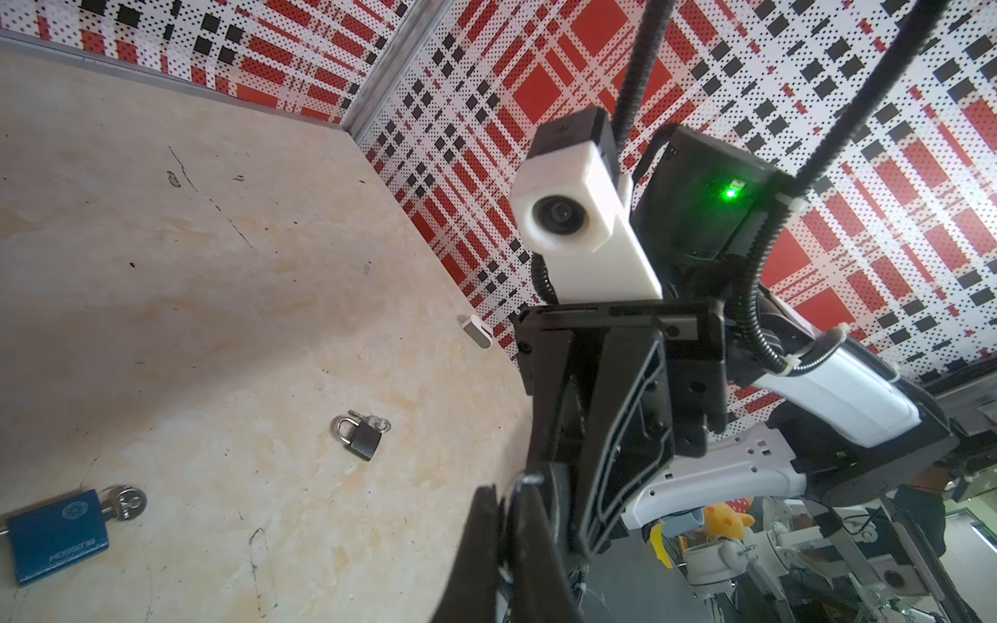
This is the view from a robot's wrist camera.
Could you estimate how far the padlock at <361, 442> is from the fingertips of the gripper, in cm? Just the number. 33.8
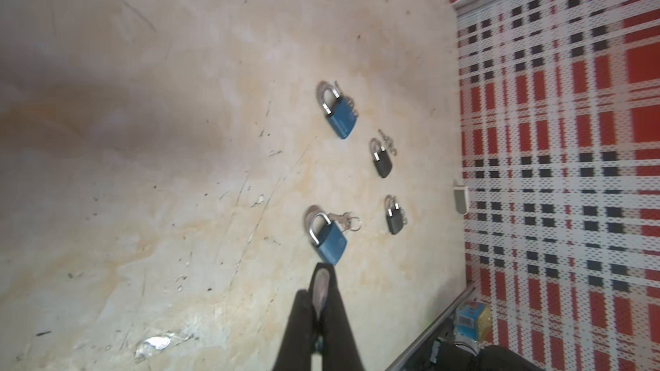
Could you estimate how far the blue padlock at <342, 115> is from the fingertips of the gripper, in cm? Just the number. 23.2
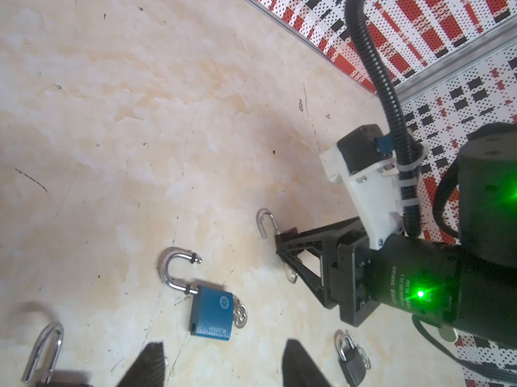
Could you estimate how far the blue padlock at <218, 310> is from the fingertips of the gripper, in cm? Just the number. 13.9
